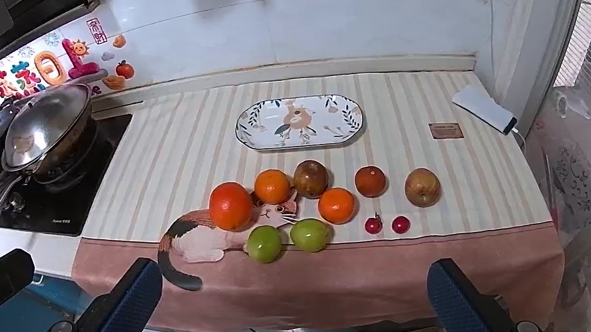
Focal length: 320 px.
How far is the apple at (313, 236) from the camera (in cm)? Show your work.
Real span: about 6.1 cm
Edge pixels: (292, 226), (326, 243)
Span in pixels = sqrt((326 - 292)^2 + (243 - 226)^2) = 38 px
Distance = focal length * real span / span in pixels = 320 * 6.1 / 38 = 51.4 cm
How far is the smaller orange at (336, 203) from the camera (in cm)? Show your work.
Real span: about 6.1 cm
Edge pixels: (336, 187), (336, 224)
Span in pixels = 224 - 187 = 37 px
Distance = focal length * real span / span in pixels = 320 * 6.1 / 37 = 52.8 cm
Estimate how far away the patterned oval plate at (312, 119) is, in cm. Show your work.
Real span: about 28.4 cm
Edge pixels: (236, 126), (363, 118)
Span in pixels = sqrt((363 - 236)^2 + (126 - 118)^2) = 127 px
Distance = focal length * real span / span in pixels = 320 * 28.4 / 127 = 71.6 cm
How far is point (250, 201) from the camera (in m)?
0.557
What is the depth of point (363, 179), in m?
0.554
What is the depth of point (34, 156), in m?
0.572
